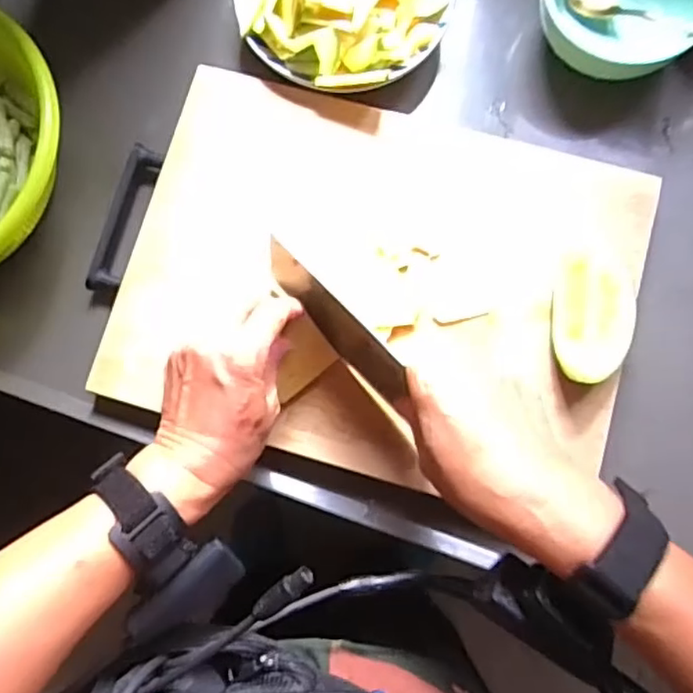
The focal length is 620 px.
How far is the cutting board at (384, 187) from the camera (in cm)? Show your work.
Edge pixels: (126, 262), (619, 384)
True size ≈ 38.4 cm
Apparent size = √((619 - 126)² + (384 - 262)²) = 508 px
Distance from the camera = focal length · true size / apparent size = 620 · 38.4 / 508 = 46.9 cm
